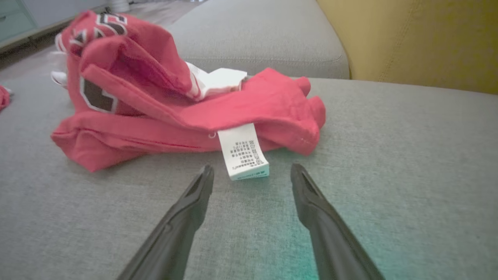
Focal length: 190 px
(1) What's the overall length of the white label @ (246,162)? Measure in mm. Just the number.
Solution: 35
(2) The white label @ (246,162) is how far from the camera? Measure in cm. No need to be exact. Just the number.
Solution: 12
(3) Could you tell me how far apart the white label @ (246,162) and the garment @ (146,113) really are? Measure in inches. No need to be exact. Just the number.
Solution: 3
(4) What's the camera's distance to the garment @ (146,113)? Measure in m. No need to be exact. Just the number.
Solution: 0.13
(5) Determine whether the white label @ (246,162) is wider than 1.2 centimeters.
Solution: Yep.
